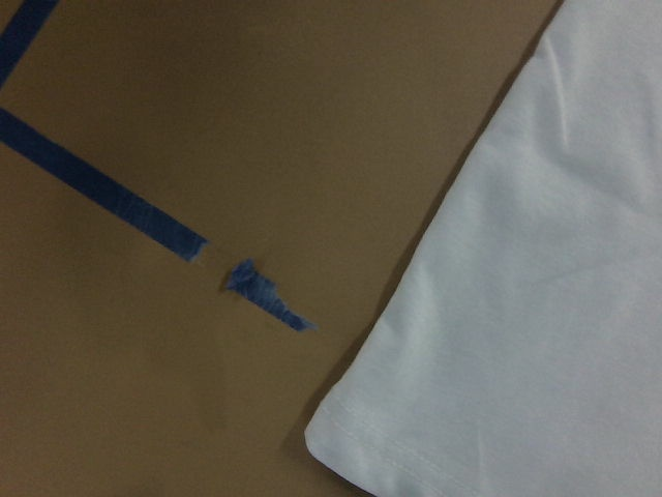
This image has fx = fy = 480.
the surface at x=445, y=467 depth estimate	17.6 centimeters
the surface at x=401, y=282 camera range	17.6 centimeters
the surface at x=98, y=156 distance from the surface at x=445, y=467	16.7 centimeters
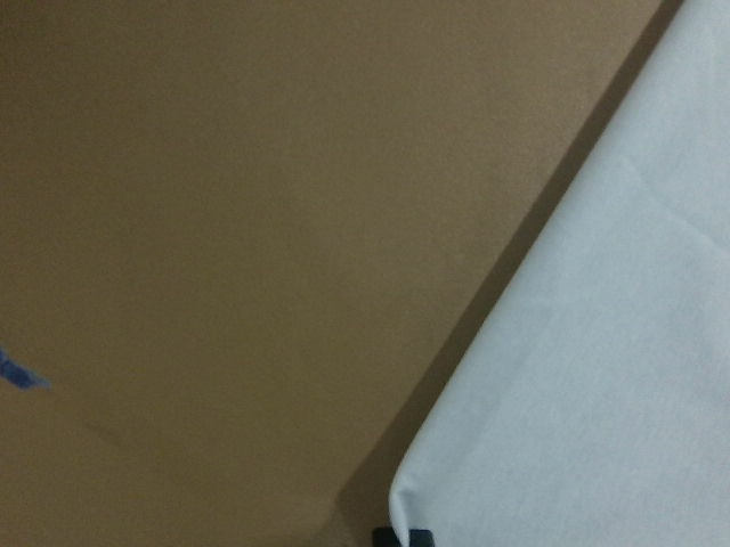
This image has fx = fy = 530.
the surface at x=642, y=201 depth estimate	16.9 centimeters
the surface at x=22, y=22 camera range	13.4 centimeters
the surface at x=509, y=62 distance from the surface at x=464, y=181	3.8 centimeters
